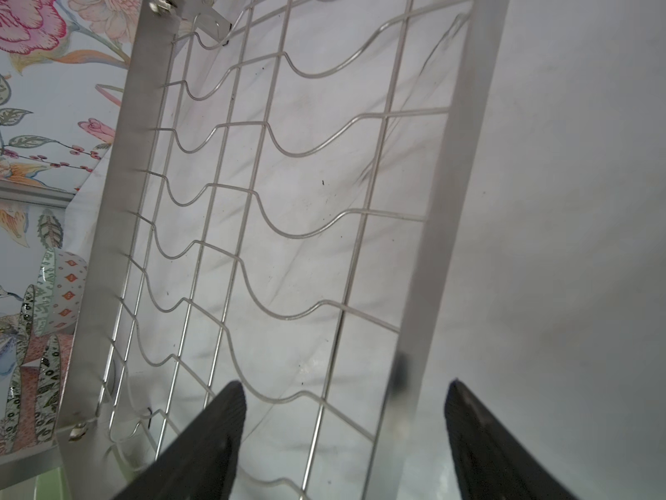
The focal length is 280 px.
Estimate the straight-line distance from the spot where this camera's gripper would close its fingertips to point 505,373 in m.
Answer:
0.07

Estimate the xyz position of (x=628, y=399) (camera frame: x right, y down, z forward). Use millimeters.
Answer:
(100, 47, 94)

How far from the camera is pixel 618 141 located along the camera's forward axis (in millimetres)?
97

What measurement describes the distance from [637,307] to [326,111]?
170 millimetres

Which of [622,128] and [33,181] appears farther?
[33,181]

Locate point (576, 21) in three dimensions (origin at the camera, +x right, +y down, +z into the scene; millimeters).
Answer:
(99, -87, 106)

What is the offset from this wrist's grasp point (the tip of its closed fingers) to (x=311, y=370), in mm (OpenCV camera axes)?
(-15, 22, 78)

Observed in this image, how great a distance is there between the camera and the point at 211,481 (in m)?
0.08

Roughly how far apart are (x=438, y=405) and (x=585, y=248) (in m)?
0.09

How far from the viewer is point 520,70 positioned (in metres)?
0.12

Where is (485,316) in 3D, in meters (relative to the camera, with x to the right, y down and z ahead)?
(0.067, 0.027, 0.121)

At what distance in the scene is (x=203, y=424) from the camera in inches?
3.00

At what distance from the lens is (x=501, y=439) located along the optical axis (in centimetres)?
6.8

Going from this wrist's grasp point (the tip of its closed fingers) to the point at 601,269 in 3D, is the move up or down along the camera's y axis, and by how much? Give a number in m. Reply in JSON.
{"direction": "up", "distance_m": 0.039}

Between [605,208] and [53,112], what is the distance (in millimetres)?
707

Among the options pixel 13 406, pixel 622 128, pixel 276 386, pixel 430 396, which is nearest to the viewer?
pixel 622 128

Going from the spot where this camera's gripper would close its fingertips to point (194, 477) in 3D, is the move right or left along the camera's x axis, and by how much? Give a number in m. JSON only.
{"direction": "left", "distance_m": 0.035}

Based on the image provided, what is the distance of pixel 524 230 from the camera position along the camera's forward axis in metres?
0.11

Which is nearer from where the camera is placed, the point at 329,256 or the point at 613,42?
the point at 613,42

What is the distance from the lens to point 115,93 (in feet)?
1.49

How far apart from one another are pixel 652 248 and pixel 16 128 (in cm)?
79.1

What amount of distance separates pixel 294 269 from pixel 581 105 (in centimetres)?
16.0

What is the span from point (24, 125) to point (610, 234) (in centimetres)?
76.4

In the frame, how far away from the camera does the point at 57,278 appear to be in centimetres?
39.0

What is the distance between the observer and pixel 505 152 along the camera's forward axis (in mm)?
118

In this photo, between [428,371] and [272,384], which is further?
[272,384]

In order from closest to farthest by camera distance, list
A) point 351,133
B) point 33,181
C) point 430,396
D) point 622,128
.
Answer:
1. point 622,128
2. point 430,396
3. point 351,133
4. point 33,181
